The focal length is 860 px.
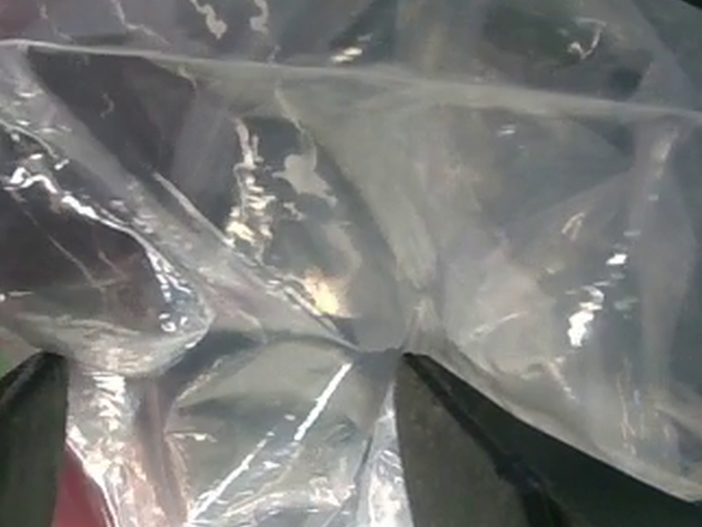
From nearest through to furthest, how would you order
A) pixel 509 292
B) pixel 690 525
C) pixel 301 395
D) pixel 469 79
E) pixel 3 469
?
pixel 690 525 < pixel 3 469 < pixel 469 79 < pixel 509 292 < pixel 301 395

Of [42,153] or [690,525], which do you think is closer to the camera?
[690,525]

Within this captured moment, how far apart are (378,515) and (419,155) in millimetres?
79

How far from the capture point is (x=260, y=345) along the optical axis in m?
0.174

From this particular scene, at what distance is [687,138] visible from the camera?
0.123m

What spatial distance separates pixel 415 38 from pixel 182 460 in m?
0.104

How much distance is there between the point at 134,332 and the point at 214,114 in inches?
1.99

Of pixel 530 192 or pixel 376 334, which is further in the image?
pixel 376 334

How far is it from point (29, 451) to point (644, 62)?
0.326 ft

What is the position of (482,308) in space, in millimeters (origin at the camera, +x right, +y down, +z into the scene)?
(23, 8, 157)

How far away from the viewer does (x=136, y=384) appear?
0.579 ft

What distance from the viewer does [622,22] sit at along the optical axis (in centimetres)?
11.6

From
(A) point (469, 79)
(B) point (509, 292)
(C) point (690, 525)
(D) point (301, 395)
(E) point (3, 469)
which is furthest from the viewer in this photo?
(D) point (301, 395)

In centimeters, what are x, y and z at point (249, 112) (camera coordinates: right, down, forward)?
(-1.8, -2.6, 14.7)

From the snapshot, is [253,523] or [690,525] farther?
[253,523]

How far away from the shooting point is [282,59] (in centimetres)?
13.8

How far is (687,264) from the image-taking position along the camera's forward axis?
0.448ft

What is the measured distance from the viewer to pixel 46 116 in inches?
6.05

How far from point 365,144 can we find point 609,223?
0.040 meters

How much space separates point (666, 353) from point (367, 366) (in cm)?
5.4

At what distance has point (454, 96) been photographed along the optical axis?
0.431 ft

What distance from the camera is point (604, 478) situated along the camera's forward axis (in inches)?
3.67

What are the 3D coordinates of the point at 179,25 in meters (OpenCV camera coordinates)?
(-0.029, -0.040, 0.140)
